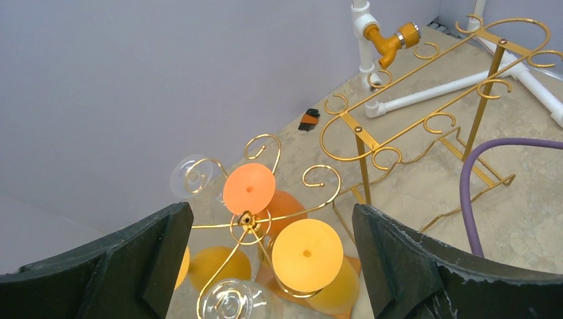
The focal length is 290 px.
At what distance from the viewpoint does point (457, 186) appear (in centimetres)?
62.7

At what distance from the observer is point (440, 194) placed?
0.63 m

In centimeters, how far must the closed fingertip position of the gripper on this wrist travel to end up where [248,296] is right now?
19.9

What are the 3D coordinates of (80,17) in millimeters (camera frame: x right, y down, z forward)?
(-340, -238, 471)

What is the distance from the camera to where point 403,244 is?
0.09 meters

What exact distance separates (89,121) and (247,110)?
0.35 m

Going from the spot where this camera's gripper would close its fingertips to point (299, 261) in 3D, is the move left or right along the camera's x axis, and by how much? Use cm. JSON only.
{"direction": "right", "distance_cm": 2.3}

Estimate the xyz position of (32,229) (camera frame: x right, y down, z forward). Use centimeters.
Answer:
(-50.3, 13.7, 56.6)

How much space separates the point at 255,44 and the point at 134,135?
343mm

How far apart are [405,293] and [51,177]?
734mm

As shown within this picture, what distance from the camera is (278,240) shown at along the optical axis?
0.32 m

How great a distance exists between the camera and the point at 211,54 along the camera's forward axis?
62.2cm

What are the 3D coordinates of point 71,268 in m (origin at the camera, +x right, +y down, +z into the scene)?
(-0.050, 0.025, 0.067)

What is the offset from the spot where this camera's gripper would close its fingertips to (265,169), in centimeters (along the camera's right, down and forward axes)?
(-2.0, -1.2, 24.4)

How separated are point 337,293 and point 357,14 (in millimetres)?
476

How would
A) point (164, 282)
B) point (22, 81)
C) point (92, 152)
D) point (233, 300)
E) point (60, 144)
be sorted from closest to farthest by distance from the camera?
point (164, 282)
point (233, 300)
point (22, 81)
point (60, 144)
point (92, 152)

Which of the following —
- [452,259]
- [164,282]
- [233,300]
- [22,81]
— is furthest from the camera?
[22,81]

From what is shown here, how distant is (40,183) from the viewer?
590 mm

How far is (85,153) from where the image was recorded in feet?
1.98

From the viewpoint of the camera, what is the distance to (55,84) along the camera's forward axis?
50.7 centimetres

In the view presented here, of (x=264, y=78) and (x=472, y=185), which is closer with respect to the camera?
(x=472, y=185)

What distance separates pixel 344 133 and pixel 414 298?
73.0cm

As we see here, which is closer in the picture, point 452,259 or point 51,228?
point 452,259

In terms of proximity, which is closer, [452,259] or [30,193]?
[452,259]

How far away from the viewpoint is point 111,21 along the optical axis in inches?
19.52

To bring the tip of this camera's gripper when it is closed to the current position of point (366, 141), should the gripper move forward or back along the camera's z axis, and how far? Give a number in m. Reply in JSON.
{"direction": "forward", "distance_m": 0.216}

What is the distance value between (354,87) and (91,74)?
0.66 meters
